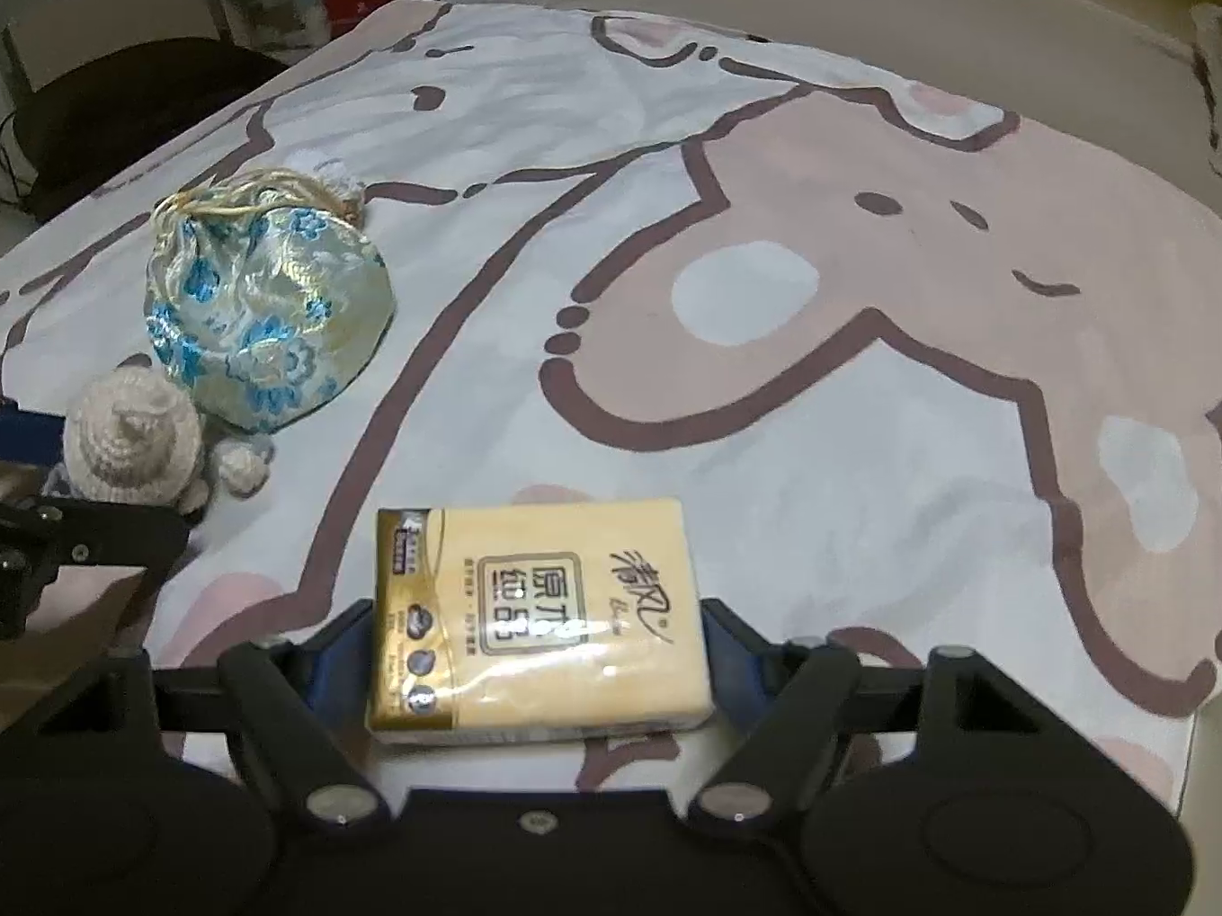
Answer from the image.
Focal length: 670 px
[request] Camera-to-yellow tissue pack range? No need to be exact.
[reply] The yellow tissue pack sits about 126 mm away.
[request] Tell me the width of the yellow tissue pack in the real world. No need to be exact.
[reply] I'd estimate 64 mm.
